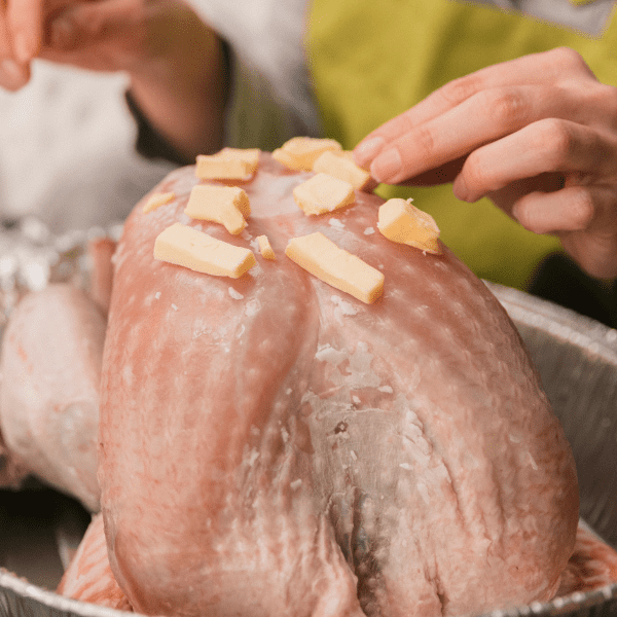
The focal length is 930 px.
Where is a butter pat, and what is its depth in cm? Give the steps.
Location: (202, 252)
Edge pixels: (156, 240), (253, 265)
Span in the image = √((253 - 156)² + (265 - 240)²) = 100 px
Real span ≈ 3.6 cm
Distance = focal length · real span / span in the image = 930 · 3.6 / 100 = 33.5 cm
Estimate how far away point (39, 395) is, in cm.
44.4
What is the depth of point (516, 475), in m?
0.33
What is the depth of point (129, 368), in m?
0.34
